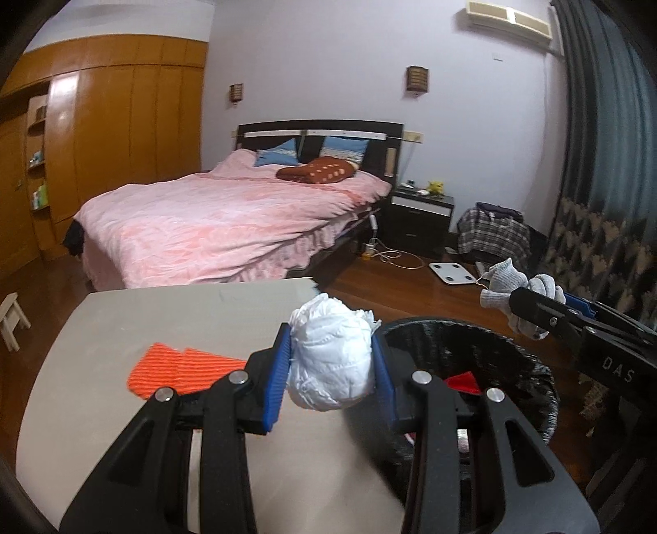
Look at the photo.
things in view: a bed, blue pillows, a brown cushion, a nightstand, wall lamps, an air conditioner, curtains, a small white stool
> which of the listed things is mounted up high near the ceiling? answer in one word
air-conditioner
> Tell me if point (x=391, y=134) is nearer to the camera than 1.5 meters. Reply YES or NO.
NO
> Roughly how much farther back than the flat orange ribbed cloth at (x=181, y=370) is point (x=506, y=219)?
Point (x=506, y=219) is farther by 1.34 meters.
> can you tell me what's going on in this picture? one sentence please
a black and blue gripper holds a crumpled white bundle above a table with an orange ribbed cloth on it, next to a bin lined with a black bag, in a bedroom with a pink-covered bed.
